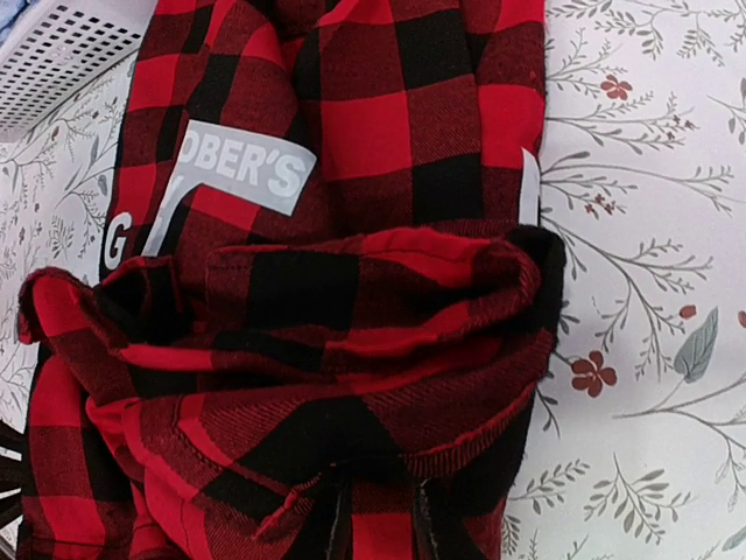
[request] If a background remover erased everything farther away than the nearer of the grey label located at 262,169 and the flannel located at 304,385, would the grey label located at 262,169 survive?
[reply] no
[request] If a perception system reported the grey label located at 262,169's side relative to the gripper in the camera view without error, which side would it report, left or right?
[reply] left
